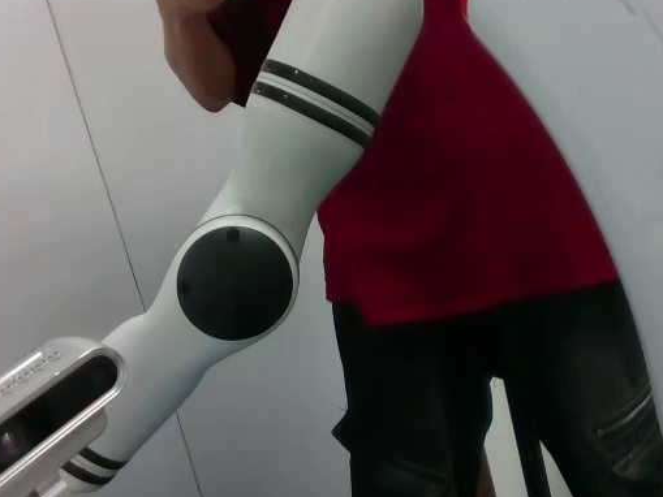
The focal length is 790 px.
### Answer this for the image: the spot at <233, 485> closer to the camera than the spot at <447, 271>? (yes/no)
no

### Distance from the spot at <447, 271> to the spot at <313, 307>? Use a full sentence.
Measured point to point, the spot at <313, 307> and the spot at <447, 271> are 484 millimetres apart.

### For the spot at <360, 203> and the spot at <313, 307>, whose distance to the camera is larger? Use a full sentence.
Of the spot at <360, 203> and the spot at <313, 307>, the more remote from the camera is the spot at <313, 307>.

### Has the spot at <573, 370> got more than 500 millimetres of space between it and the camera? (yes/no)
yes

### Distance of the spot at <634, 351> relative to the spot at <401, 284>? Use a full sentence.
Taking depth into account, the spot at <401, 284> and the spot at <634, 351> are 270 millimetres apart.

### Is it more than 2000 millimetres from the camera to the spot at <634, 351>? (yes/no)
no

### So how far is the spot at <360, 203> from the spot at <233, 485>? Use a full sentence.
The 3D distance between the spot at <360, 203> and the spot at <233, 485> comes to 573 millimetres.

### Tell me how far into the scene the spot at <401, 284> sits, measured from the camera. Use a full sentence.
The spot at <401, 284> appears at a camera distance of 939 millimetres.

